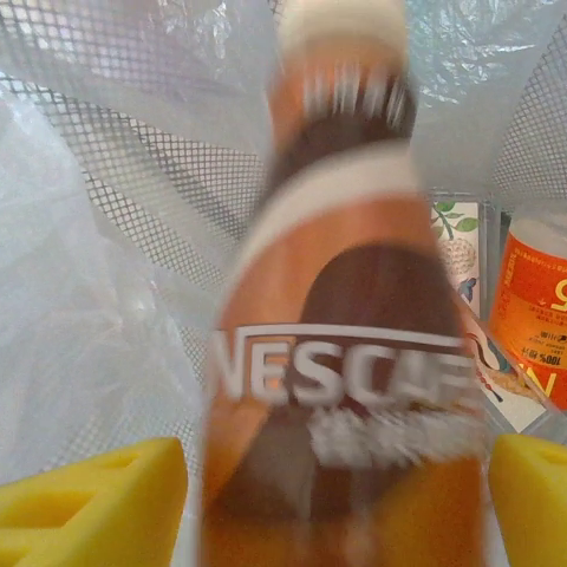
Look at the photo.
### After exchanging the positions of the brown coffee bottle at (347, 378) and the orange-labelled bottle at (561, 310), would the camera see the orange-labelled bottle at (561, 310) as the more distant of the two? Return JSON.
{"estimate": "no"}

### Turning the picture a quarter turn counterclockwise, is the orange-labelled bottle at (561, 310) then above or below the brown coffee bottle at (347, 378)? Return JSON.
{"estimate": "above"}

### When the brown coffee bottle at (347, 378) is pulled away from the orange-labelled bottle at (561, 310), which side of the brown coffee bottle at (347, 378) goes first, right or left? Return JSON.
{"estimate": "left"}

